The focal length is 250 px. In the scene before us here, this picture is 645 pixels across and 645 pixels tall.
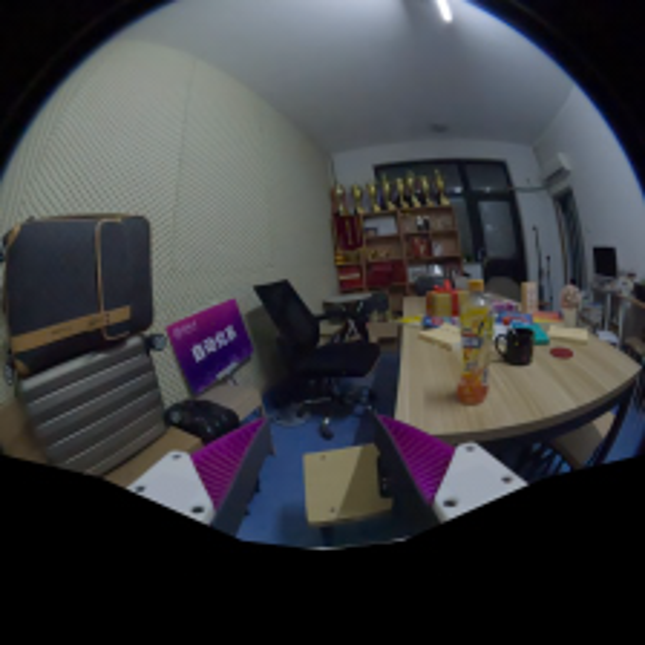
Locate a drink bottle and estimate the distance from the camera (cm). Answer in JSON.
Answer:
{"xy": [473, 384], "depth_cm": 37.8}

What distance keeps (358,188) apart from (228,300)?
8.789 ft

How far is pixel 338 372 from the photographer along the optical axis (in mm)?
1495

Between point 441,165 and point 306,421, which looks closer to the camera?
point 306,421

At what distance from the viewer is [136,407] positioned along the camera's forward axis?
0.60m

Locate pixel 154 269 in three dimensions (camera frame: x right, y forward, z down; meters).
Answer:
(-0.834, 1.020, -0.259)

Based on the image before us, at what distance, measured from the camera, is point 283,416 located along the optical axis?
1.75 meters

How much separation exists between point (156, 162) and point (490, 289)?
11.514ft

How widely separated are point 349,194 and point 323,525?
3756 mm

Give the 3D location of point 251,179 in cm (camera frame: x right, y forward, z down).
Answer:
(-57.1, 173.9, -113.9)

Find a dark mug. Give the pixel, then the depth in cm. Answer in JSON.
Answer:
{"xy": [516, 344], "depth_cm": 47.2}

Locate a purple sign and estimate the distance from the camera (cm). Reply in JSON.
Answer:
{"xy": [211, 344], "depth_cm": 136.4}

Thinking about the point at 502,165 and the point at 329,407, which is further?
the point at 502,165

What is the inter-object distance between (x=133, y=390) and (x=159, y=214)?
912 millimetres

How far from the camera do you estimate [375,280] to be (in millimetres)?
3393

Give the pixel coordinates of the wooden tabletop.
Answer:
[562, 381]

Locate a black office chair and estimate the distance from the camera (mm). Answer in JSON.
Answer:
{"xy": [295, 326], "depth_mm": 1695}

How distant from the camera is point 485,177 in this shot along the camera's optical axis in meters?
2.75

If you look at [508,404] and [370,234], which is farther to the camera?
[370,234]

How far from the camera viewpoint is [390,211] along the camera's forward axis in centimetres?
316.8

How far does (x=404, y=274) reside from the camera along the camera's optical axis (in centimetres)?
329.0

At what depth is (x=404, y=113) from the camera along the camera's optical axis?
2.22m
